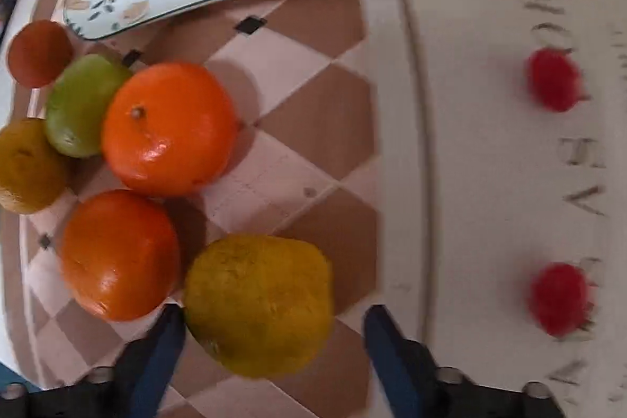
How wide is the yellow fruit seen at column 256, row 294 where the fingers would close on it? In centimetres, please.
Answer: 5.1
